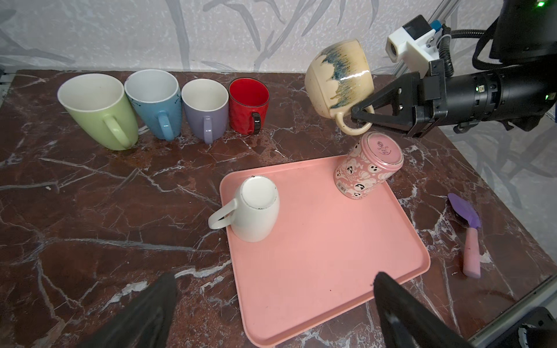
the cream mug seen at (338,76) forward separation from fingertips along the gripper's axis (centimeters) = 24
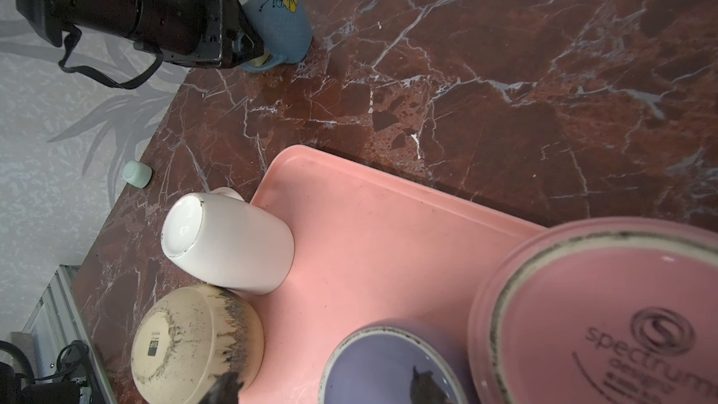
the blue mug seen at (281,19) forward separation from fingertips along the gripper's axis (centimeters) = 33
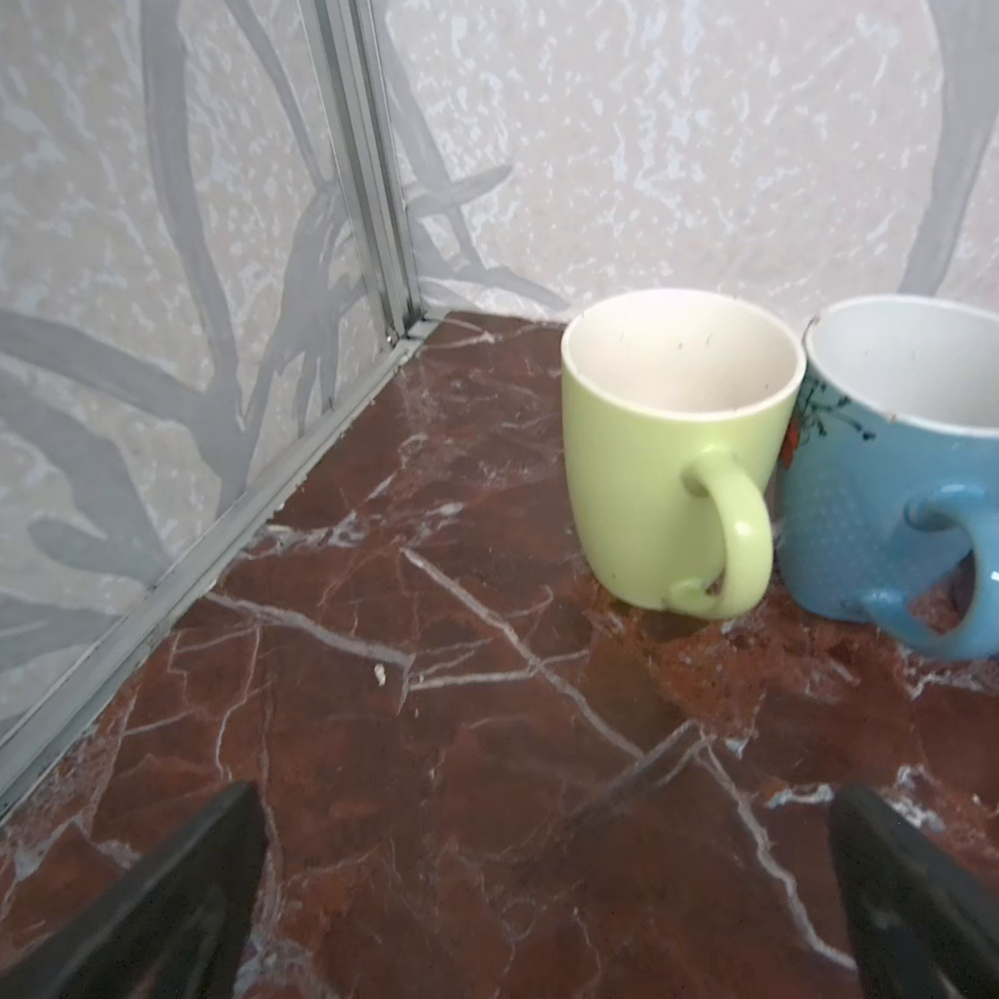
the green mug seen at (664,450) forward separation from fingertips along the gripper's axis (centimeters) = 10
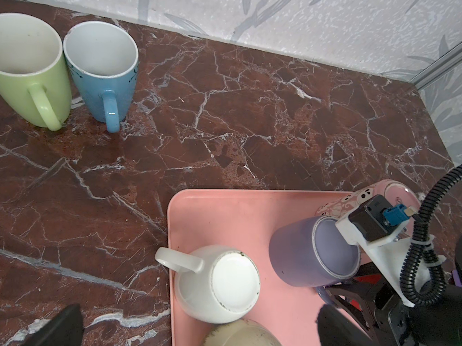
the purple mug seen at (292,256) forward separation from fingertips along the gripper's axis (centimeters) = 18
